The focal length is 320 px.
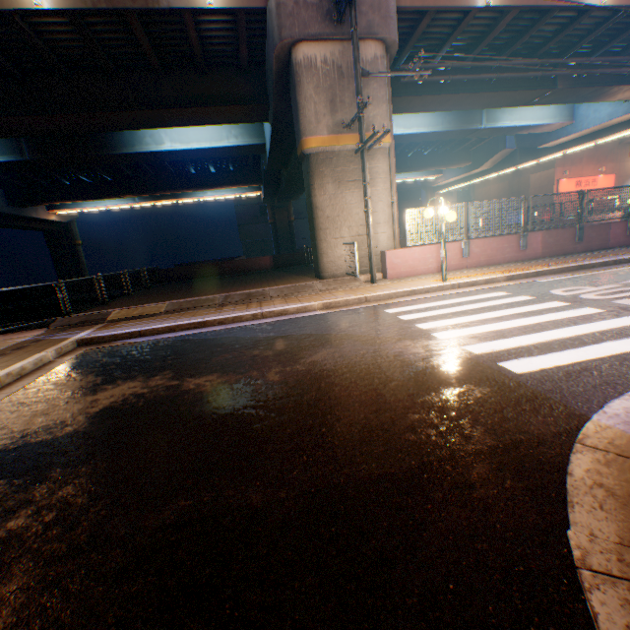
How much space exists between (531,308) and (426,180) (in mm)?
41339

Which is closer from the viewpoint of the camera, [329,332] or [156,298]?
[329,332]

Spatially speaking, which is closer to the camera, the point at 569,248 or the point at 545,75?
the point at 569,248

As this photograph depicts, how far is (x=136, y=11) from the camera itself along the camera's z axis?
392 inches

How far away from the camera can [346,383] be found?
13.1 ft

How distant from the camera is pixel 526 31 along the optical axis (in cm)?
1370

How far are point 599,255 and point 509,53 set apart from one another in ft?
36.0

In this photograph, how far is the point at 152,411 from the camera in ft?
12.6

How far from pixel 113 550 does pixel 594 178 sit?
1779 inches

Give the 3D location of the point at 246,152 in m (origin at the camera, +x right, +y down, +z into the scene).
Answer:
(-4.46, -10.62, 20.53)

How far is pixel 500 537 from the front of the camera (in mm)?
1810

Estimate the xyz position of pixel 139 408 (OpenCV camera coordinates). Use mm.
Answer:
(-2227, 1179, 3992)

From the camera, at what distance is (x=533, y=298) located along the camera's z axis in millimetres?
7039

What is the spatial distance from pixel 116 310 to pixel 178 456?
871 cm

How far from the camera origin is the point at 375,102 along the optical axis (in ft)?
36.1

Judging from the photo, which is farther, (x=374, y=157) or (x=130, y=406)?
(x=374, y=157)

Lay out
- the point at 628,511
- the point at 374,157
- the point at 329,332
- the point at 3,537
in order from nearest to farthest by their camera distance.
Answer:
1. the point at 628,511
2. the point at 3,537
3. the point at 329,332
4. the point at 374,157

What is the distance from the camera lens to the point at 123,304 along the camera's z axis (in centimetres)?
1164

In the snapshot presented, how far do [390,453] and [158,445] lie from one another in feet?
7.34

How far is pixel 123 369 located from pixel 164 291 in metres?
9.99

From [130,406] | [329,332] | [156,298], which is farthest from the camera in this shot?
[156,298]

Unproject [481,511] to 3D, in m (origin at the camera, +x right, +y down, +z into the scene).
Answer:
(1.05, 1.24, 1.99)

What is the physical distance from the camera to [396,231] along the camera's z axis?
12.5m
